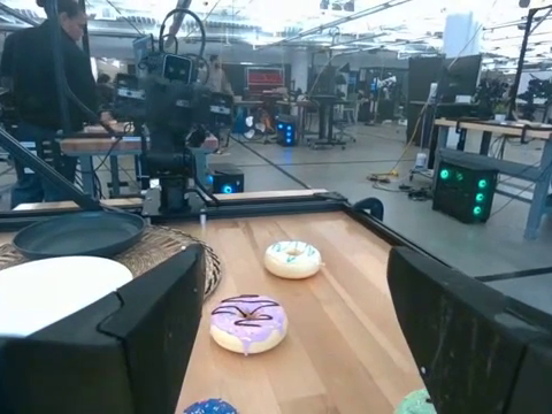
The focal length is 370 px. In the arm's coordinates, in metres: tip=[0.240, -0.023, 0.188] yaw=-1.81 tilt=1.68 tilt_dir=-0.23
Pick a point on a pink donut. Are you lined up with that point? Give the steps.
Pink donut: pixel (246, 322)
Spot straight below the gripper: below the picture
Error right in the picture ≈ -0.028 m
Error up in the picture ≈ 0.241 m
Picture right, in the arm's axes = (cos(yaw), sin(yaw)) = (cos(-1.81), sin(-1.81)) = (-0.237, -0.972)
Picture up, in the arm's axes = (-sin(yaw), cos(yaw)) = (0.972, -0.237)
Move = error right · picture right + error up · picture up = -0.028 · (-0.237, -0.972) + 0.241 · (0.972, -0.237) = (0.241, -0.030) m
Goal = tip + move = (0.240, -0.023) + (0.241, -0.030) = (0.481, -0.053) m
Distance to move = √(0.241² + (-0.030)²) = 0.243 m
Lined up (within 0.02 m)? 0.243 ≥ 0.02, so no
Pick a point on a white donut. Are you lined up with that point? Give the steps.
White donut: pixel (292, 258)
Spot straight below the gripper: below the picture
Error right in the picture ≈ 0.030 m
Error up in the picture ≈ 0.403 m
Picture right, in the arm's axes = (cos(yaw), sin(yaw)) = (cos(-1.81), sin(-1.81)) = (-0.237, -0.972)
Picture up, in the arm's axes = (-sin(yaw), cos(yaw)) = (0.972, -0.237)
Move = error right · picture right + error up · picture up = 0.030 · (-0.237, -0.972) + 0.403 · (0.972, -0.237) = (0.385, -0.125) m
Goal = tip + move = (0.240, -0.023) + (0.385, -0.125) = (0.625, -0.148) m
Distance to move = √(0.385² + (-0.125)²) = 0.405 m
Lined up (within 0.02 m)? 0.405 ≥ 0.02, so no
